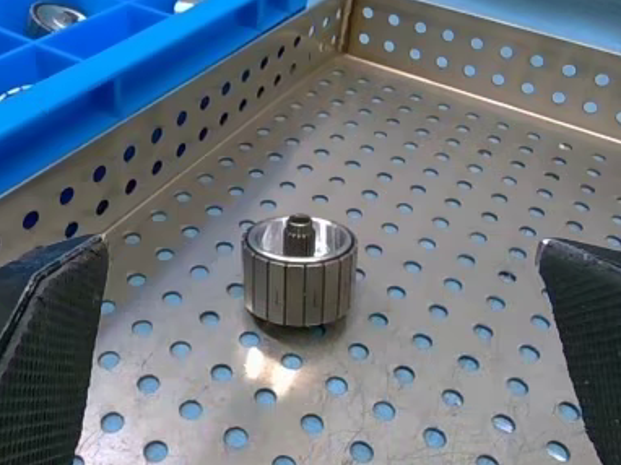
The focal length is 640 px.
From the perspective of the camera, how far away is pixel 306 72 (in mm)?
317

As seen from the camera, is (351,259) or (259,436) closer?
(259,436)

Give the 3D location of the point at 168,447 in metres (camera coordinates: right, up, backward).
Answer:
(-0.036, -0.054, -0.161)

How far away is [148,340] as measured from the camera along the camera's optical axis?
18.5 centimetres

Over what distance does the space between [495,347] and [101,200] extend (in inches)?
5.32

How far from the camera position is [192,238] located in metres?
0.220

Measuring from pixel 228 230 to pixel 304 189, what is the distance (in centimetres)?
3.9

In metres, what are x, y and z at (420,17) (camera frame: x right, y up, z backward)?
(0.055, 0.109, -0.323)

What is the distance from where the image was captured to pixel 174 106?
0.729 feet

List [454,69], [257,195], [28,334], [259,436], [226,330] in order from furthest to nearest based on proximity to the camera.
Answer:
[454,69] → [257,195] → [226,330] → [259,436] → [28,334]

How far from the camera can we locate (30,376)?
0.226 feet

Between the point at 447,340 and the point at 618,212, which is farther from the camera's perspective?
the point at 618,212

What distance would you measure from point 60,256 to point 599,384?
0.075m

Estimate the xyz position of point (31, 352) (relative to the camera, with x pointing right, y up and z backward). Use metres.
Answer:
(-0.031, -0.013, -0.069)

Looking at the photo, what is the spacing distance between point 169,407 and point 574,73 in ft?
0.798

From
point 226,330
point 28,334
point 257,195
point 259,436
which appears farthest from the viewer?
point 257,195

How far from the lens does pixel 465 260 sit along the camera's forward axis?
9.13 inches

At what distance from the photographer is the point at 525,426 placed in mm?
181

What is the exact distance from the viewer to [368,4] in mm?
328

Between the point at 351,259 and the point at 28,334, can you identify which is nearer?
the point at 28,334

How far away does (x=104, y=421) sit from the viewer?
0.542 ft

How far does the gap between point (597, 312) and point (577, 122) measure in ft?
0.809

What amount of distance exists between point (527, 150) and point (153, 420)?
0.207 metres
